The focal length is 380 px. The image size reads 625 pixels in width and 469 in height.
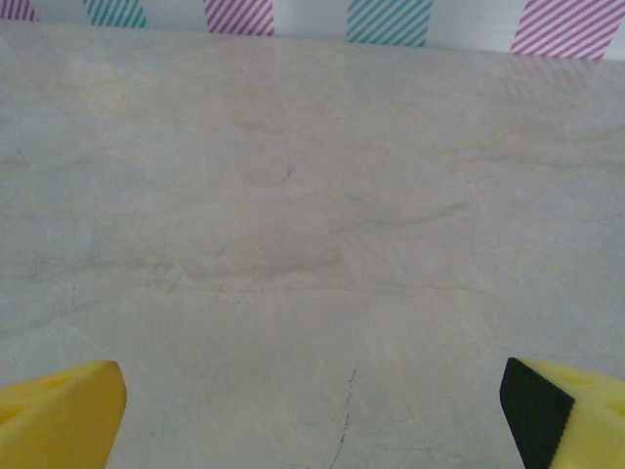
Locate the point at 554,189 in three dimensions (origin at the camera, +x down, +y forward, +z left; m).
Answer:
(-0.032, 0.264, -0.171)

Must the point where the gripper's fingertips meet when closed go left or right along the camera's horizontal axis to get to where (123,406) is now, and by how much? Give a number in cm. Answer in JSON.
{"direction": "left", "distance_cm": 4.8}

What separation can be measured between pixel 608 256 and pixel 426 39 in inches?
11.83

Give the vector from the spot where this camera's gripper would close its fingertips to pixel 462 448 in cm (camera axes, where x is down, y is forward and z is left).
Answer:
(5.4, 6.7, -6.3)

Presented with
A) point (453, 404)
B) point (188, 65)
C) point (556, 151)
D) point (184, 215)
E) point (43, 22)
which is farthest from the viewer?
point (43, 22)

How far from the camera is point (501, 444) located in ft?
0.526

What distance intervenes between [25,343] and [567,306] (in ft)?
0.938

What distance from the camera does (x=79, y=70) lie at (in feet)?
1.322

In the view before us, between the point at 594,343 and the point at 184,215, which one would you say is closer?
the point at 594,343

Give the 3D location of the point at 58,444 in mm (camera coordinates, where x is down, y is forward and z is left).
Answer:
(39, 71, 47)

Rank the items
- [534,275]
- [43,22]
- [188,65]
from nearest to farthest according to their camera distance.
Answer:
[534,275] < [188,65] < [43,22]

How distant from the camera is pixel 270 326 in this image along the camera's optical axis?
20.0 centimetres

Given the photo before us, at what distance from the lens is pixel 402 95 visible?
352 millimetres

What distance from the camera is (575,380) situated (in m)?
0.078

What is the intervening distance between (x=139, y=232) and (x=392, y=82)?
0.267 meters

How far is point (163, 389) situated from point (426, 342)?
0.129 m

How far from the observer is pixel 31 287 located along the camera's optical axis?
0.725 ft

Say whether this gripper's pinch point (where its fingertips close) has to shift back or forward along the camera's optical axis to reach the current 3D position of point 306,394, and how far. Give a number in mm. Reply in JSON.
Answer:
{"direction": "forward", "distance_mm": 84}

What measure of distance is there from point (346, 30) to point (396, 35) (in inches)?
2.25

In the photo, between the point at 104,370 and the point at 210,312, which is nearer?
the point at 104,370

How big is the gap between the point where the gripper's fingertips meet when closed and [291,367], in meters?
0.097

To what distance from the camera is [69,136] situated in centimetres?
32.4

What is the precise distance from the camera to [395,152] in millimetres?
295

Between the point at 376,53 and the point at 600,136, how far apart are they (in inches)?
8.83

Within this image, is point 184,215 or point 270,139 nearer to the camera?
point 184,215

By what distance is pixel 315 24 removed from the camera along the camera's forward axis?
43.5 centimetres

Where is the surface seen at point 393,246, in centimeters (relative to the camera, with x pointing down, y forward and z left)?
(0.7, 23.4, -5.2)
